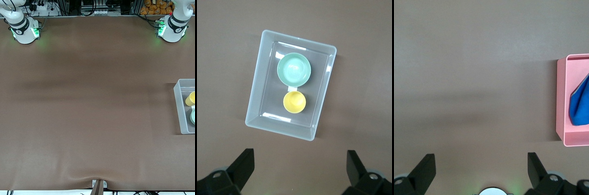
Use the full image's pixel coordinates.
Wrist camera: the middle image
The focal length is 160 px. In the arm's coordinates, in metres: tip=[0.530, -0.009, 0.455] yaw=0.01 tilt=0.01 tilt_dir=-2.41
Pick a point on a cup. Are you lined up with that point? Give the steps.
Cup: at (294, 102)
Where the gripper would land: (309, 103)
Gap right in the picture ≈ -0.054 m
Gap up in the picture ≈ 0.013 m
Picture right, in the arm's axes = (cos(yaw), sin(yaw)) = (cos(0.01), sin(0.01)) = (1.000, 0.010)
Picture up, in the arm's axes = (-sin(yaw), cos(yaw)) = (-0.010, 1.000)
Move = gap right × picture right + gap up × picture up = -0.054 × (1.000, 0.010) + 0.013 × (-0.010, 1.000) = (-0.054, 0.012) m
Target = tip + move = (0.530, -0.009) + (-0.054, 0.012) = (0.476, 0.003) m
Length of the move = √((-0.054)² + 0.012²) = 0.055 m
Lined up (within 0.02 m)? 0.055 ≥ 0.02, so no
